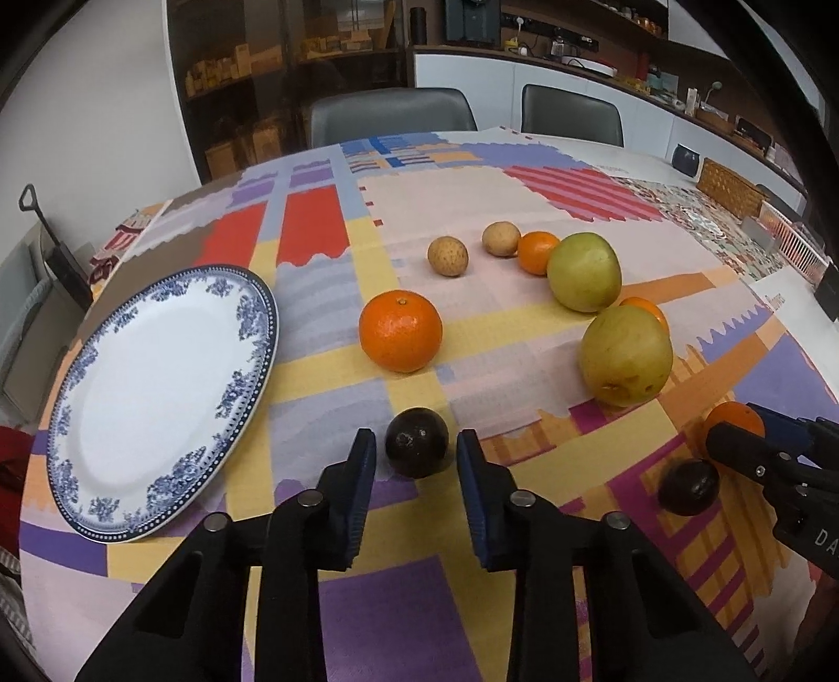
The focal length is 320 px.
The camera sees the small dark fruit at a depth of 11 cm.
Seen from the camera, the blue-patterned plate lies at a depth of 16 cm.
From the blue-patterned plate located at (157,378) to the small dark fruit located at (417,446) it is 17 cm.
